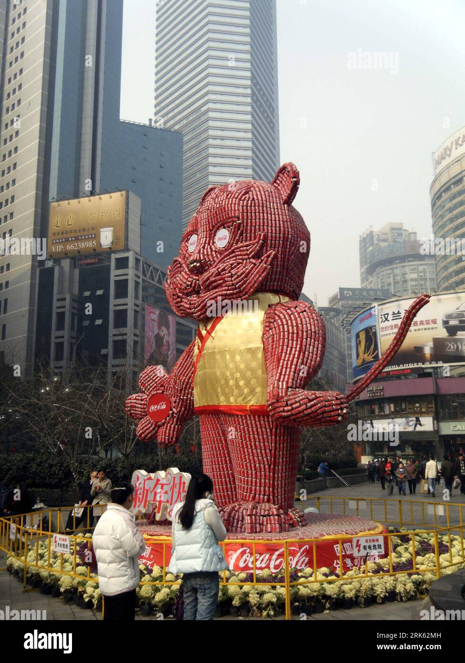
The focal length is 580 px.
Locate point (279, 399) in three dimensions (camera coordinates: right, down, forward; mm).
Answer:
(516, 755, 6398)

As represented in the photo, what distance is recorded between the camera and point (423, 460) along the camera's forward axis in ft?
80.2

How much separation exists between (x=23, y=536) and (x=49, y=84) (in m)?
52.2

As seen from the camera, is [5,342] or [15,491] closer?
[15,491]

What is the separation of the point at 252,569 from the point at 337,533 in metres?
1.13

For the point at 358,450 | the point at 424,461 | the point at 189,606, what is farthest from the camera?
the point at 358,450

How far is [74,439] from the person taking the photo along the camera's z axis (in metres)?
18.7

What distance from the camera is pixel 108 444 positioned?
18219 millimetres

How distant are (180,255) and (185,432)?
1253 centimetres

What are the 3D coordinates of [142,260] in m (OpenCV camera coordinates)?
(-7.56, -5.94, 48.59)

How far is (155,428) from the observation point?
8.26 meters

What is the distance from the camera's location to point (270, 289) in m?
7.41

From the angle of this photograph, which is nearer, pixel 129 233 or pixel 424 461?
pixel 424 461

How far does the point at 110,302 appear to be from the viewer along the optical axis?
47.7 m

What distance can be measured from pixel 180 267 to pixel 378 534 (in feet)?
13.5

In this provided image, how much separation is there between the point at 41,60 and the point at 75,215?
63.7 feet

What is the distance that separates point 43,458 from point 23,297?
36.5 m

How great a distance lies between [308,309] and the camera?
7035 mm

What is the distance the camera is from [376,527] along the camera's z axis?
23.9 ft

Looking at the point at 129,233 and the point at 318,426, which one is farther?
the point at 129,233

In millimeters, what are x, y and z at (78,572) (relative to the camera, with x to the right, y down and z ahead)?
(-1734, 2716, 6543)

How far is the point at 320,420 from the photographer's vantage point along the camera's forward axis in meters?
6.24

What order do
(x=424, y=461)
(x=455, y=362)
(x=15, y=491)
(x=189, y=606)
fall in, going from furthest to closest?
(x=455, y=362) > (x=424, y=461) > (x=15, y=491) > (x=189, y=606)
